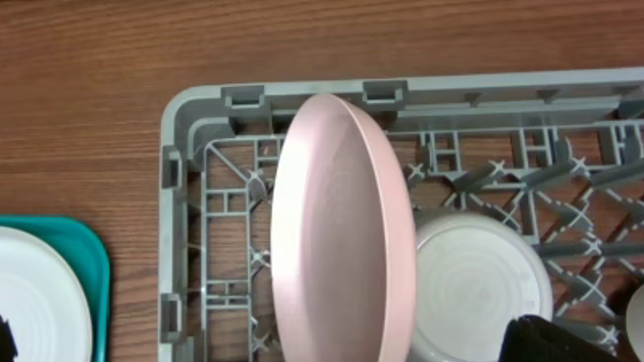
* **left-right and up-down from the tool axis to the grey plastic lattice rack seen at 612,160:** 28.0 cm to the right; 10.6 cm down
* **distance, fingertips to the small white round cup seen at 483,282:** 25.9 cm
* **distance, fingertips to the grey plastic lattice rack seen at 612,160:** 42.4 cm
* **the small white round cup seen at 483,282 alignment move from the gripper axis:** 13.5 cm to the right; 12.9 cm down
